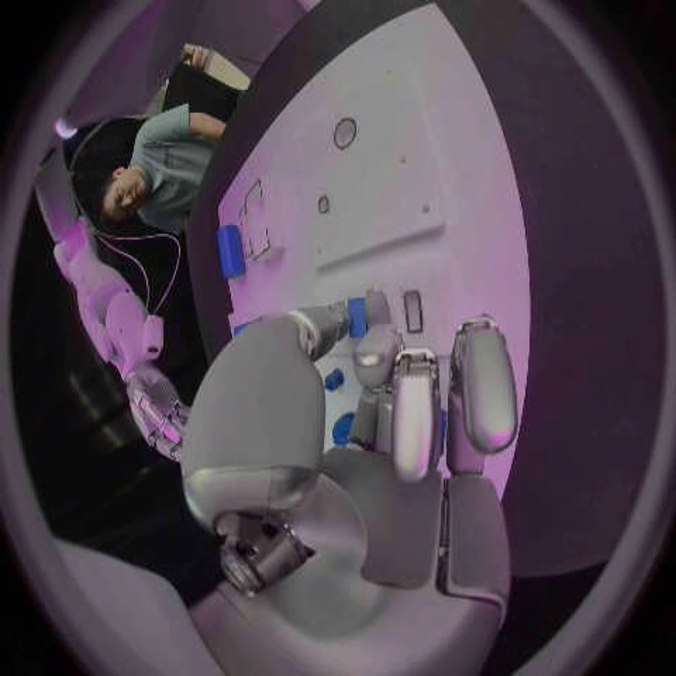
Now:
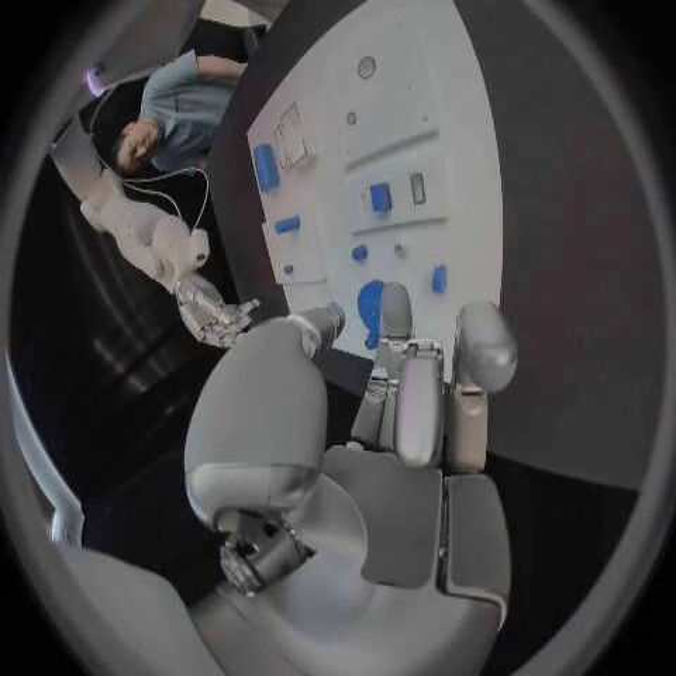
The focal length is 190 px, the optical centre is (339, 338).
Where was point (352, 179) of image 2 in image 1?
[326, 286]
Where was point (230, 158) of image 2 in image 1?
[204, 230]
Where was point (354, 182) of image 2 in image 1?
[328, 290]
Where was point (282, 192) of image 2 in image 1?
[247, 285]
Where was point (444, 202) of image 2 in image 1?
[448, 334]
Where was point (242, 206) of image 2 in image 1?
[212, 286]
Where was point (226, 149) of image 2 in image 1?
[201, 219]
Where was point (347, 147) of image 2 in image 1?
[318, 243]
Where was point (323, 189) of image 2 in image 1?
[290, 292]
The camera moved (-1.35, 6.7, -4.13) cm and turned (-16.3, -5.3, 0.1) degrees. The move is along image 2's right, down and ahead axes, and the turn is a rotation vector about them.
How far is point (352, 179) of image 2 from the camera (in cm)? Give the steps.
Match in image 1: (326, 286)
Lens distortion: too large to triangulate
Depth ≈ 19.8 cm
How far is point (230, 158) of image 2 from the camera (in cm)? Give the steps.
Match in image 1: (204, 230)
Lens distortion: too large to triangulate
Depth ≈ 35.7 cm
